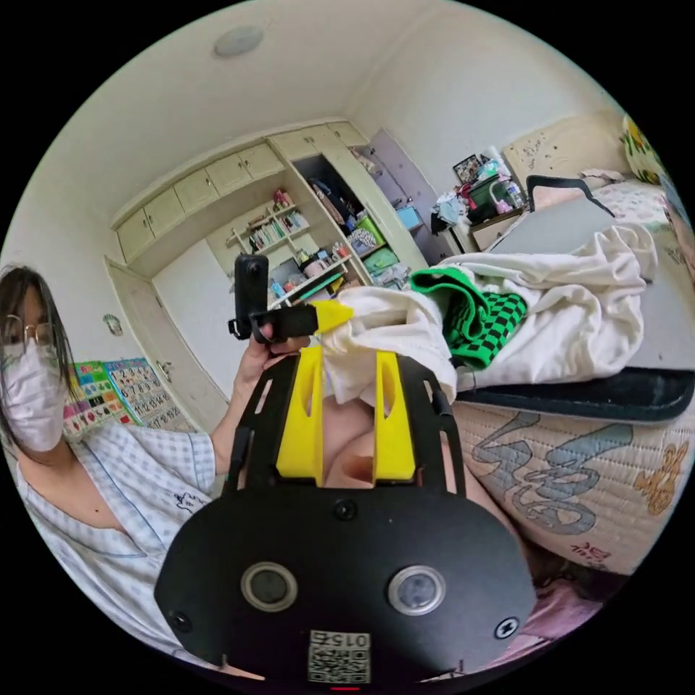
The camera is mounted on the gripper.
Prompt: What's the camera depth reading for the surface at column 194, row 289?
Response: 2.08 m.

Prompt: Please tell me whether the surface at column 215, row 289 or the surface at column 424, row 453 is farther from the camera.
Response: The surface at column 215, row 289.

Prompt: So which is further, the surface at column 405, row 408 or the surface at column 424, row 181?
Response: The surface at column 424, row 181.

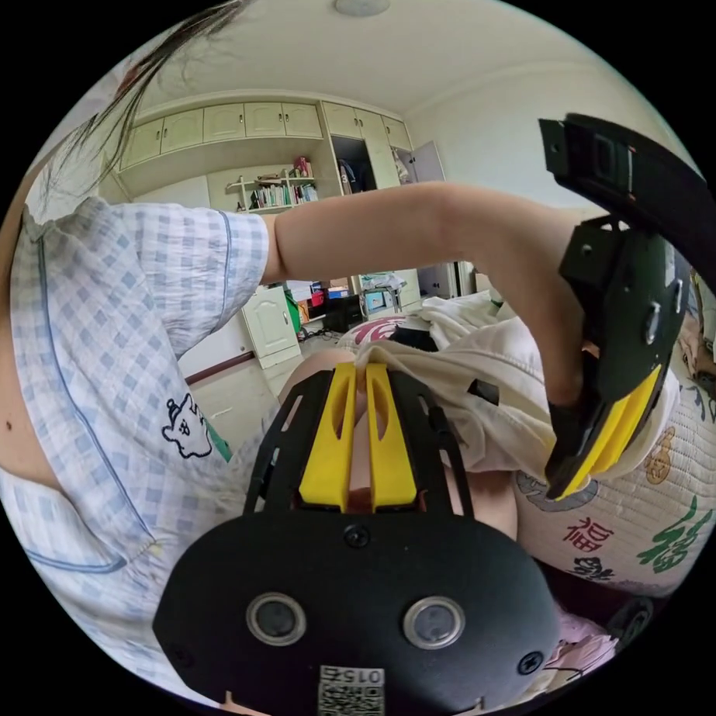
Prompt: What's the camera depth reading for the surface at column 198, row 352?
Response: 2.02 m.

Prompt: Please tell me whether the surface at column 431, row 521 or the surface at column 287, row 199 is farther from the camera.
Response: The surface at column 287, row 199.

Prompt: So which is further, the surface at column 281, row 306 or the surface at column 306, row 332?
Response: The surface at column 306, row 332.

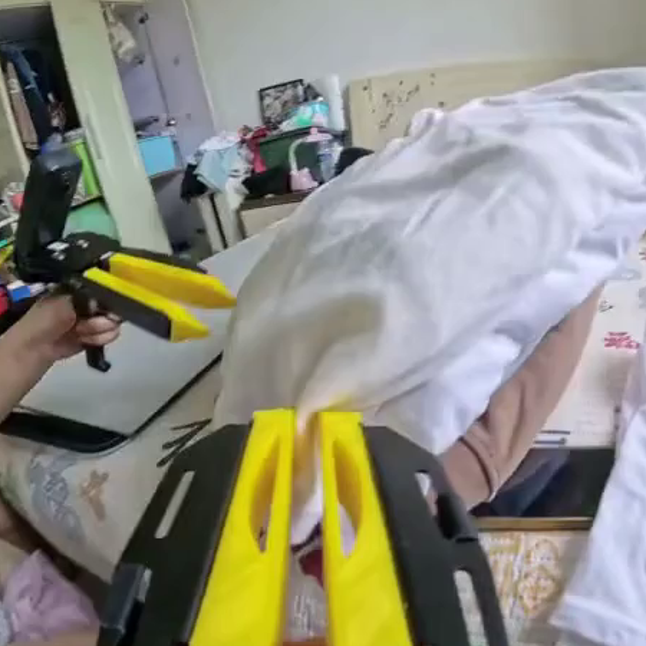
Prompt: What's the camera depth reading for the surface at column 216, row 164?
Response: 2.26 m.

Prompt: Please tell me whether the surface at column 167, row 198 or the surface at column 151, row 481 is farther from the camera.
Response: The surface at column 167, row 198.

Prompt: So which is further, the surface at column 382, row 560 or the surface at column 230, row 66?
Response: The surface at column 230, row 66.

